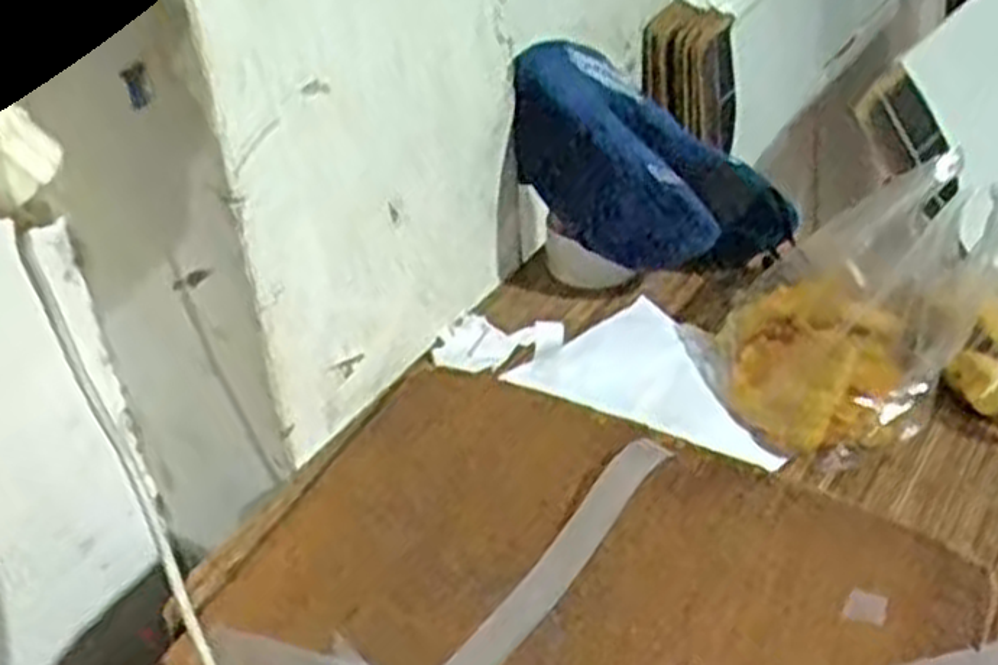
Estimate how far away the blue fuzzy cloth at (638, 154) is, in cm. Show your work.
Edge pixels: (513, 60), (774, 257)
Physical size ≈ 28.2 cm
Size in the image = sqrt((774 - 513)^2 + (257 - 60)^2) = 327 px
Focal length ≈ 1150 px
Depth = focal length * physical size / size in the image = 1150 * 28.2 / 327 = 99.2 cm
